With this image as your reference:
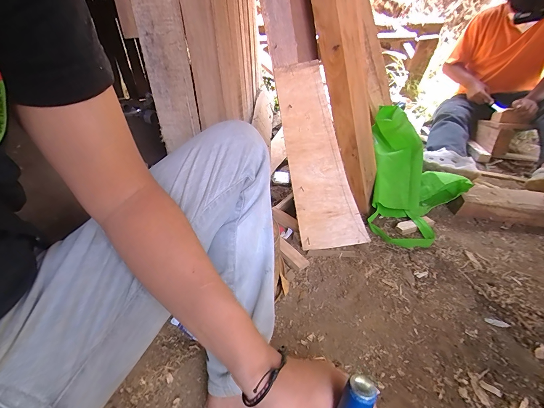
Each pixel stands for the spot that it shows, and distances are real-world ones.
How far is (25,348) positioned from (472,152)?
1698 mm

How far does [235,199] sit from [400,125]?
0.90 metres

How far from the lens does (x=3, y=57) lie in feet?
0.57

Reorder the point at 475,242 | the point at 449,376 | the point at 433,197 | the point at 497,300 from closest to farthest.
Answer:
the point at 449,376 < the point at 497,300 < the point at 475,242 < the point at 433,197

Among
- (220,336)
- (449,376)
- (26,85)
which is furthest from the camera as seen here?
(449,376)

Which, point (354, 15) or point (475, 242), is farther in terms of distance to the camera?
point (475, 242)

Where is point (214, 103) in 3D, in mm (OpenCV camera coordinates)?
(-173, -303, 819)

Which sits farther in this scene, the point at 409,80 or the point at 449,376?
the point at 409,80

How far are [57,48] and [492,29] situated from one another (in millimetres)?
1934

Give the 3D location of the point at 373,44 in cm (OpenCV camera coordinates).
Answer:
(40.6, -63.7, 108.3)

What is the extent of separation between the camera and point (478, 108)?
4.969ft

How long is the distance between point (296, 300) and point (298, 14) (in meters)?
0.73

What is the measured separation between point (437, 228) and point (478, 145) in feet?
3.14

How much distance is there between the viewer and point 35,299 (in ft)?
0.81

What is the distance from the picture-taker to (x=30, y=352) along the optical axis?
0.731ft

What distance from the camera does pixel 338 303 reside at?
637mm

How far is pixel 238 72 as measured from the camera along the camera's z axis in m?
1.12

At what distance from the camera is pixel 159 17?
0.60 metres

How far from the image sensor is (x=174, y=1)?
0.61m

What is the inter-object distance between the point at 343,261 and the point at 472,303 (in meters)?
0.31

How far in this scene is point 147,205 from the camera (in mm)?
271

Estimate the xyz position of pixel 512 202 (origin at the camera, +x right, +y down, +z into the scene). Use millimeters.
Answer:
(798, -3, 901)

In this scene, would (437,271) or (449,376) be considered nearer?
(449,376)
